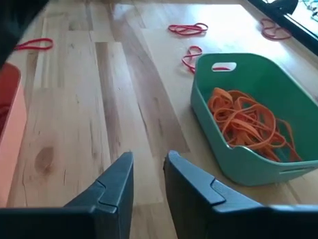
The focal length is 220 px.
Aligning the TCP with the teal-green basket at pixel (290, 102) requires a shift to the right.
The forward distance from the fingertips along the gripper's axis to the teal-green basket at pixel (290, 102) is 14.3 centimetres.
